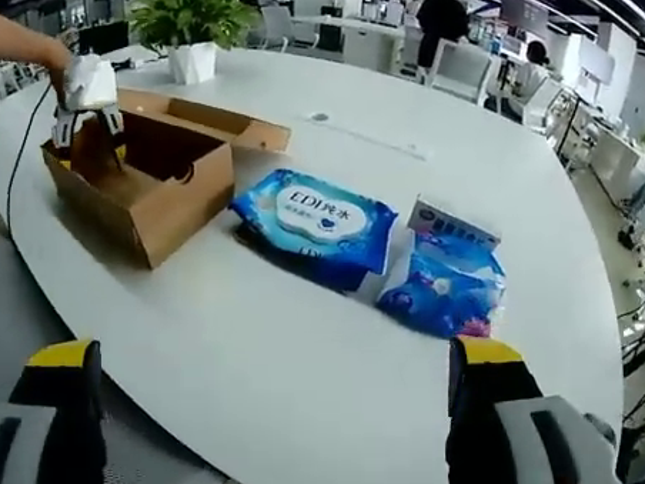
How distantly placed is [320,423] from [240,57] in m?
1.224

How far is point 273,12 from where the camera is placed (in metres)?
2.428

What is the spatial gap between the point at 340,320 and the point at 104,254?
288mm

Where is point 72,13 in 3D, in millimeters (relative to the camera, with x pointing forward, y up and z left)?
(2987, 4460, 4753)

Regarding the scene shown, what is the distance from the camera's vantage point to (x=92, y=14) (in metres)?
3.378

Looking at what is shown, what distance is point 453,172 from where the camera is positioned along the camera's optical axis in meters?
0.532

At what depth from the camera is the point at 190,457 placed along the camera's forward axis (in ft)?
0.602

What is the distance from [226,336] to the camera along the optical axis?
265 millimetres

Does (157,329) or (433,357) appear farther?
(433,357)

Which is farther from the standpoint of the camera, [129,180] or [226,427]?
[129,180]

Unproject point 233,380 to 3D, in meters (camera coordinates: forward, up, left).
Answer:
(0.237, -0.124, 0.073)

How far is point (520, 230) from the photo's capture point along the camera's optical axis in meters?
0.437

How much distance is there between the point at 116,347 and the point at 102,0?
7.198m

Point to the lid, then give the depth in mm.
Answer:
(209, 120), 511 mm

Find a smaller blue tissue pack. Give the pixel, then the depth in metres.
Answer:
(444, 287), 0.272 metres

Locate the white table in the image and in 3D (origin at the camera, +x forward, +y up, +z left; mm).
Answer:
(286,344), at (270, -97, 32)

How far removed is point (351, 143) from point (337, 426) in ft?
1.571

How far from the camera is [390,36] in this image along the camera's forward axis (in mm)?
2653

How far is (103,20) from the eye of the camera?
3.665 meters

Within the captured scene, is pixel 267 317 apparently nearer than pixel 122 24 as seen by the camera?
Yes
